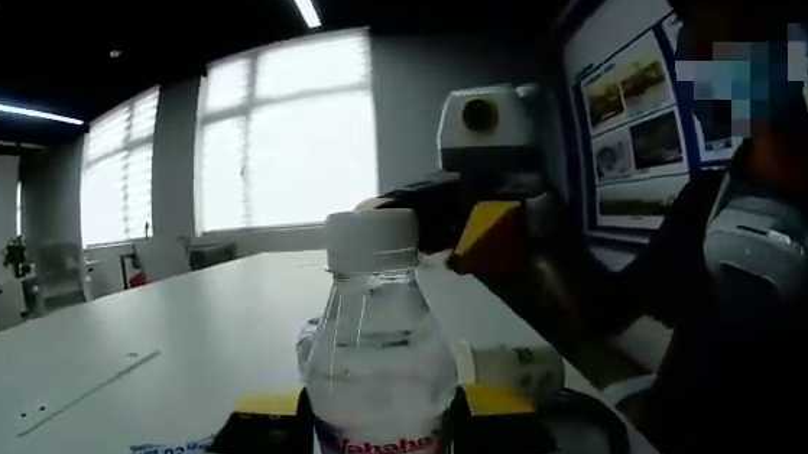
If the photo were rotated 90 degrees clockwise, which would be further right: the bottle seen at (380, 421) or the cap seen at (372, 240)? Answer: The cap
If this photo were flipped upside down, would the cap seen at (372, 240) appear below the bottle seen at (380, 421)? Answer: Yes
